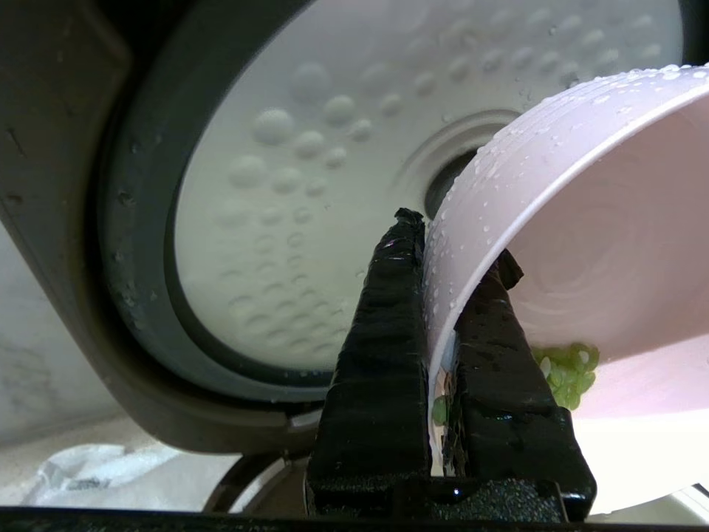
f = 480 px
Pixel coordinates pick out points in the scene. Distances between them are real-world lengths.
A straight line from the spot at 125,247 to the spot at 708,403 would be 0.191 meters long.
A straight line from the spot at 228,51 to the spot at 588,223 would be 0.112 meters long.
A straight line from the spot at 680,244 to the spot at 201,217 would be 0.149 meters long.
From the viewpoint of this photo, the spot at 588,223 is 0.144 meters away.
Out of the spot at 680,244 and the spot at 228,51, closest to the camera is the spot at 228,51.
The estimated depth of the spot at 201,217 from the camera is 0.143 meters.
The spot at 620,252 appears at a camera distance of 0.150 meters.
